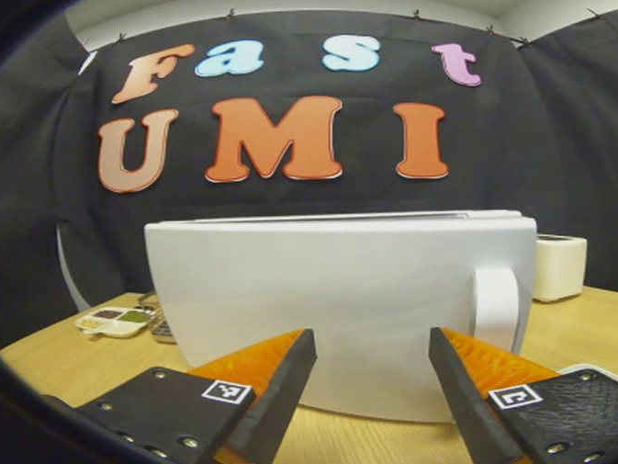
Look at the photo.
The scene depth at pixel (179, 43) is 94 cm.
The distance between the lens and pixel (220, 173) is 79 cm.
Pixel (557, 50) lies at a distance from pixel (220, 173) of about 140 cm.
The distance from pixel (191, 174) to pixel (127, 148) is 29 cm.
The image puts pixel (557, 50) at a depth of 63 cm.
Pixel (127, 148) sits 80 cm from the camera.
